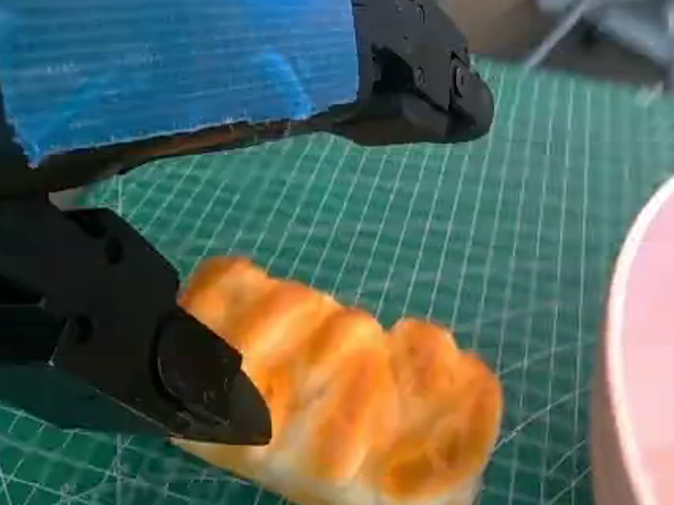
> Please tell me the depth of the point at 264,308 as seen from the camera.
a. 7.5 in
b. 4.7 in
a.
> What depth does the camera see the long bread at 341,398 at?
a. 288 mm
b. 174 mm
b.
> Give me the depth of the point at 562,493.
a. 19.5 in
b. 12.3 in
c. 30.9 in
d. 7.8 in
d.
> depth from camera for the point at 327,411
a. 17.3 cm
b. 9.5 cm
a.
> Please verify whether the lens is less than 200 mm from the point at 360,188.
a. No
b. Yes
a.
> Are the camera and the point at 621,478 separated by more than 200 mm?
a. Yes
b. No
b.
